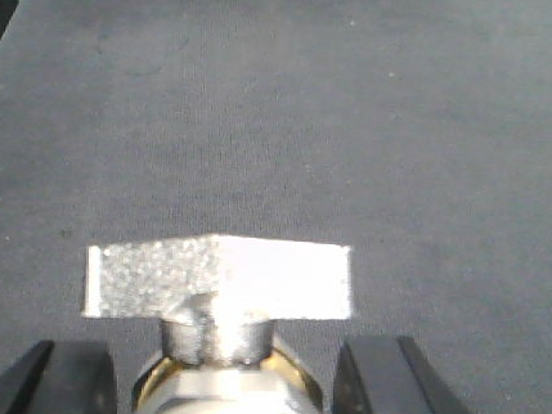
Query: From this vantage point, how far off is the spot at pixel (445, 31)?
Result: ~74.2 centimetres.
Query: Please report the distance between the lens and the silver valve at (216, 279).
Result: ~10.1 centimetres.
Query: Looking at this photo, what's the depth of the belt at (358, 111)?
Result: ~62.1 centimetres.
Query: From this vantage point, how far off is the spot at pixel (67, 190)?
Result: ~52.2 centimetres.
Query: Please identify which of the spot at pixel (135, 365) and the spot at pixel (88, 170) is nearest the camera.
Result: The spot at pixel (135, 365).
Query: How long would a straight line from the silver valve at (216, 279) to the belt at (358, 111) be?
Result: ~53.8 centimetres.
